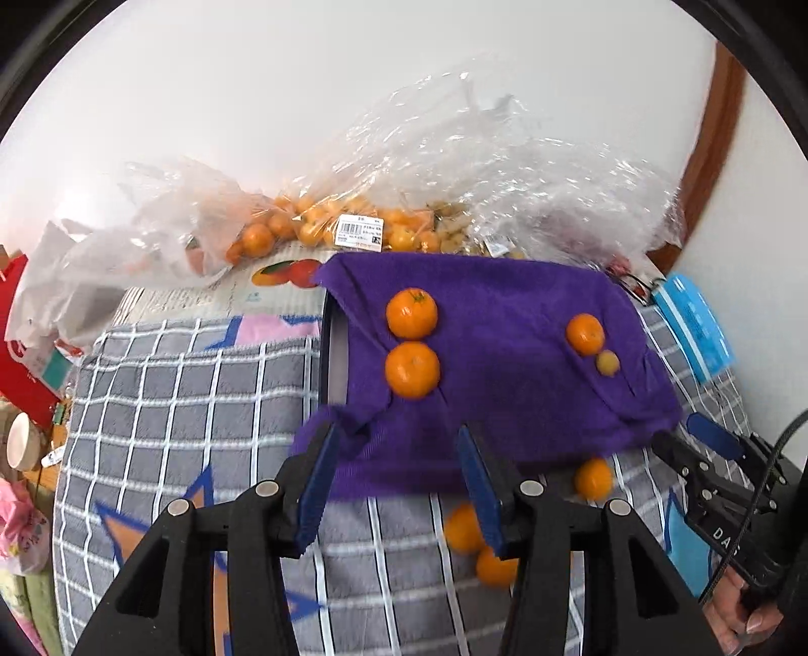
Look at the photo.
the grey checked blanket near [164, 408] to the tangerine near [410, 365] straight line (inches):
8.4
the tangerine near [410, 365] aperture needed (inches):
1.5
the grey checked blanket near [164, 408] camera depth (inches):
8.2
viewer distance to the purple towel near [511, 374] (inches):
10.1
